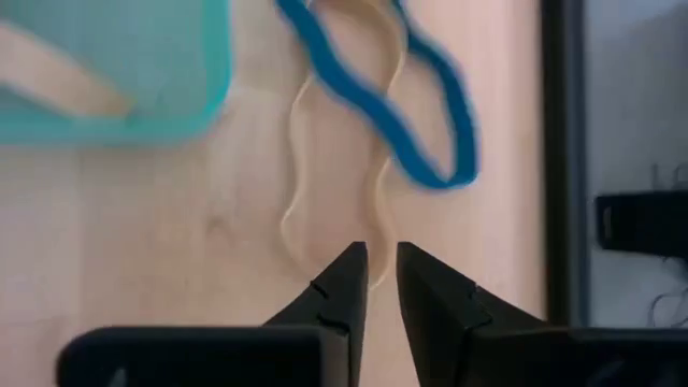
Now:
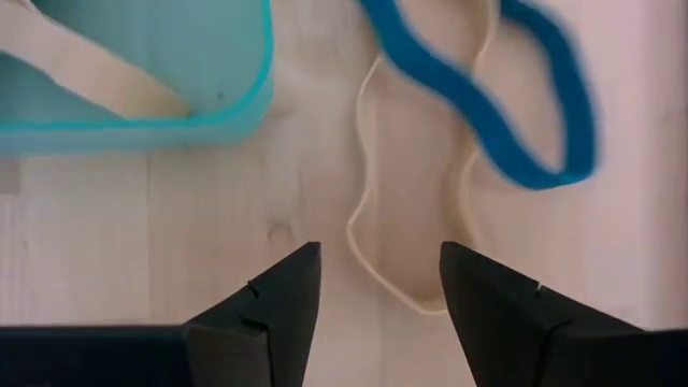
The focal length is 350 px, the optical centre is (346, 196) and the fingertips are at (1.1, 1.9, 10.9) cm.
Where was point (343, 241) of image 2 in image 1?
[276, 236]
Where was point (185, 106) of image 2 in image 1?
[132, 109]
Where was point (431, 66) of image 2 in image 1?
[355, 86]
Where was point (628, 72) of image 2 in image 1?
[499, 100]
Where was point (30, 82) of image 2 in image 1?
out of view
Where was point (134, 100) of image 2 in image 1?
[84, 99]
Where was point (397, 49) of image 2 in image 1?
[326, 70]
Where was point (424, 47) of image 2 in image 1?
[349, 70]
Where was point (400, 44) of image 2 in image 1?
[329, 65]
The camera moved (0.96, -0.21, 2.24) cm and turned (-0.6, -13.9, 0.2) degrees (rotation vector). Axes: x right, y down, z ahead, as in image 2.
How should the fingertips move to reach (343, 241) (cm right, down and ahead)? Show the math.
In image 1: (276, 236)
Lens distortion: small
Corrected for the turn = (276, 236) rotated by (0.6, 13.9, -0.2) degrees = (362, 232)
Parallax in x = 362 - 343 = 19 px
Pixels from centre = 362 - 346 = 16 px
Depth = (focal length * move right - pixels from centre * move ahead) / parallax = (350 * 0.96 - 16 * 2.24) / 19 = (336 - 35.84) / 19 = 300.16 / 19 = 15.8 cm
Right of the camera = (x - centre x) * depth / focal length = (343 - 346) * 15.8 / 350 = -0.1 cm
Down from the camera = (y - centre y) * depth / focal length = (241 - 196) * 15.8 / 350 = 2.0 cm
Offset = (right, down, depth) - fingertips = (-0.1, 2.0, 15.8) - (1.1, 1.9, 10.9) = (-1.2, 0.1, 4.9) cm
Between the fingers? no
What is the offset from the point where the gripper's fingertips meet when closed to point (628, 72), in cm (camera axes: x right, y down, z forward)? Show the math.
In image 1: (499, 100)
Lens distortion: small, but the parallax is too slight for a reliable depth
Estimated depth ≈ 17.0 cm
Right of the camera = (x - centre x) * depth / focal length = (628 - 346) * 17.0 / 350 = 13.7 cm
Down from the camera = (y - centre y) * depth / focal length = (72 - 196) * 17.0 / 350 = -6.0 cm
Offset = (right, down, depth) - fingertips = (13.7, -6.0, 17.0) - (1.1, 1.9, 10.9) = (12.6, -7.9, 6.1) cm
Between the fingers? no
